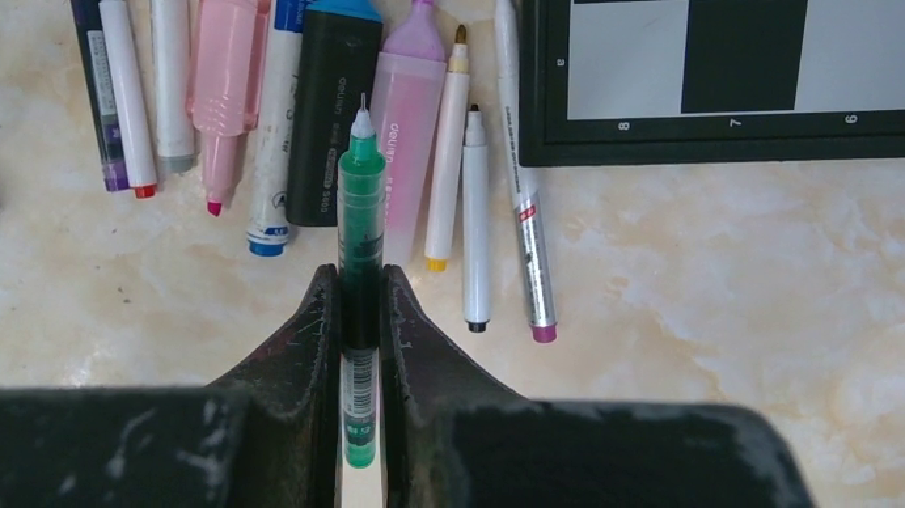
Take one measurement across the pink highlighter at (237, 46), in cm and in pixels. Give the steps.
True span ≈ 2.3 cm
Endpoints: (196, 42), (263, 50)
Span in the image = √((263 − 196)² + (50 − 42)²) = 67 px
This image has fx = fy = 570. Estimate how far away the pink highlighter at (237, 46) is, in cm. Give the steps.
Depth = focal length × true span / span in the image = 570 × 2.3 / 67 = 19.6 cm
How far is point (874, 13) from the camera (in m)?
0.171
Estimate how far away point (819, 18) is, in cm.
17.3
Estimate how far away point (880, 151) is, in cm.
17.9
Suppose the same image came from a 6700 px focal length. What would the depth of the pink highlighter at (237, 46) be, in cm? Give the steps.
Depth = focal length × true span / span in the image = 6700 × 2.3 / 67 = 230.0 cm
